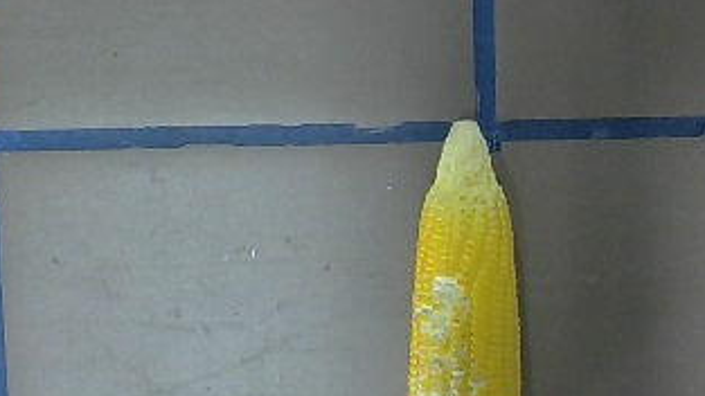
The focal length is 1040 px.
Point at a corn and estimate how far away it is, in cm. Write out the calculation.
Location: (467, 298)
Opposite edges: (413, 325), (519, 325)
Apparent size = 519 - 413 = 106 px
Real size: about 5.0 cm
Depth = focal length * real size / apparent size = 1040 * 5.0 / 106 = 49.1 cm
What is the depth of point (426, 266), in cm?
47.8
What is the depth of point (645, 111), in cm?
48.9
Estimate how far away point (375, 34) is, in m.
0.48
